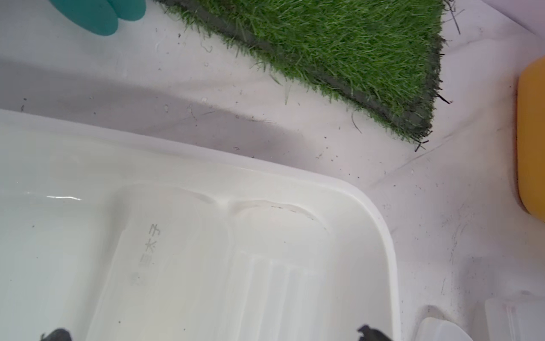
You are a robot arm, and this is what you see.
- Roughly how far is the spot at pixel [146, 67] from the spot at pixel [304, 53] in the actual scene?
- 0.141 m.
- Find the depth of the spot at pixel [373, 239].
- 0.209 m.
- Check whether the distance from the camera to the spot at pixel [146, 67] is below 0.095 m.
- No.
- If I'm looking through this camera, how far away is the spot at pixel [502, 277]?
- 0.398 m.
